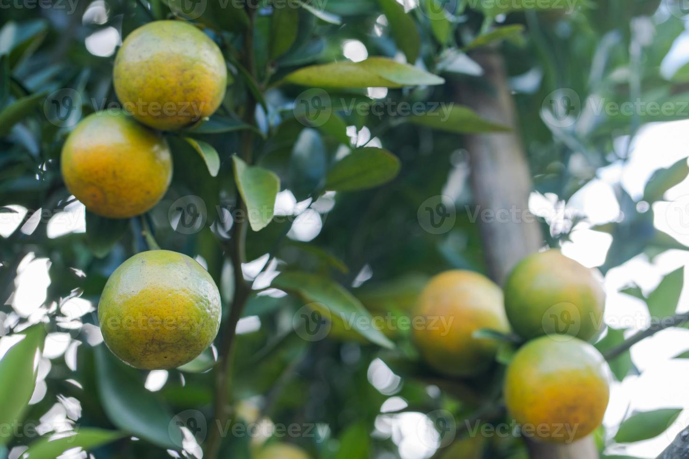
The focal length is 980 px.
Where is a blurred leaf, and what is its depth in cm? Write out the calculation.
Pixel: (363, 75)
Edges: (284, 77), (443, 79)
Size in the image = sqrt((443 - 284)^2 + (79 - 77)^2) = 159 px
Real size ≈ 9.6 cm
Distance from the camera = focal length * real size / size in the image = 980 * 9.6 / 159 = 59.2 cm
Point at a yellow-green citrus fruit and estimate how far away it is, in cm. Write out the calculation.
Pixel: (158, 309)
Edges: (105, 340), (212, 281)
Size in the image = sqrt((212 - 105)^2 + (340 - 281)^2) = 122 px
Real size ≈ 6.2 cm
Distance from the camera = focal length * real size / size in the image = 980 * 6.2 / 122 = 49.8 cm
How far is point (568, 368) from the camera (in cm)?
61.6
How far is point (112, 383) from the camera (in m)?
0.675
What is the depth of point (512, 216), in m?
0.760
